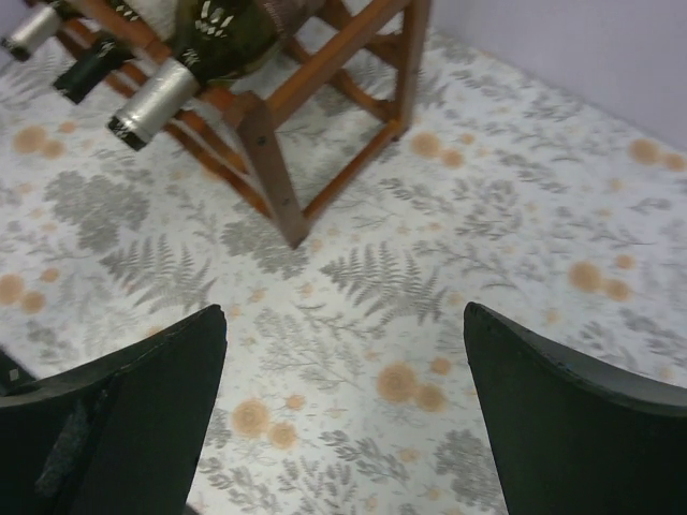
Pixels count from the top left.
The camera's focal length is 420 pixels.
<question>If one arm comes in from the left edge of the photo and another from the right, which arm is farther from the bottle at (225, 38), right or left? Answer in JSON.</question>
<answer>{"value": "right"}</answer>
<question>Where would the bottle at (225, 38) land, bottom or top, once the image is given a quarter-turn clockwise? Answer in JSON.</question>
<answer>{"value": "top"}</answer>
